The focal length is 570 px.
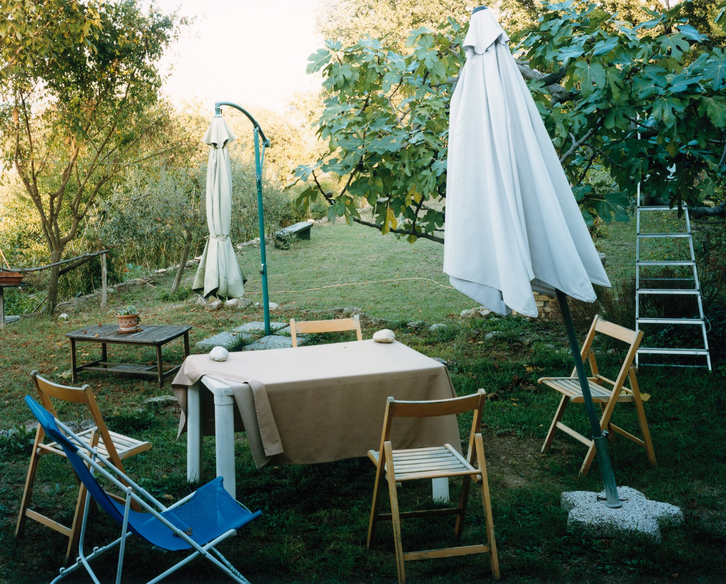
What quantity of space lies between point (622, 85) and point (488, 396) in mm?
2669

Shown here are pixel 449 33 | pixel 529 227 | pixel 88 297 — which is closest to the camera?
pixel 529 227

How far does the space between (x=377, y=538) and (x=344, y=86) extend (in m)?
3.33

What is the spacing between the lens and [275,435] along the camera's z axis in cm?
298

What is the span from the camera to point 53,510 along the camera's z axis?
3.19 metres

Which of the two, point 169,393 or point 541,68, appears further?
point 541,68

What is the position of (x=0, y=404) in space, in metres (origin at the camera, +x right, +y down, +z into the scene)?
(-3.22, 1.00, 5.10)

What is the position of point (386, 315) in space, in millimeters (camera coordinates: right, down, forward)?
(341, 344, 8375)

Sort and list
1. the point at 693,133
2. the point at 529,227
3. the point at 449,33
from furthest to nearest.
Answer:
1. the point at 449,33
2. the point at 693,133
3. the point at 529,227

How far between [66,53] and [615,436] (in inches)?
355

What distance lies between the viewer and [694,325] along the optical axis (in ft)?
19.3

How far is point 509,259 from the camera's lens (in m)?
2.45

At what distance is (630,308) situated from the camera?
21.0 feet

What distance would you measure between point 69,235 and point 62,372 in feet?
13.9

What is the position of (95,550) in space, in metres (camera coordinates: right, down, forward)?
(-1.18, 1.14, 2.54)

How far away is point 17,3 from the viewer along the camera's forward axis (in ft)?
21.8

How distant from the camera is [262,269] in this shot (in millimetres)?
6938

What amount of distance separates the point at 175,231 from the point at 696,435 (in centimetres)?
929

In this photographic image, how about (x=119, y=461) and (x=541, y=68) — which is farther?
(x=541, y=68)

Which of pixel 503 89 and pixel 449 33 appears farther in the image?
pixel 449 33

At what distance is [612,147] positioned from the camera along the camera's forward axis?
4383 millimetres

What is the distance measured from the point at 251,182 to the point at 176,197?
68.8 inches

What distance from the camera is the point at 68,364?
640cm
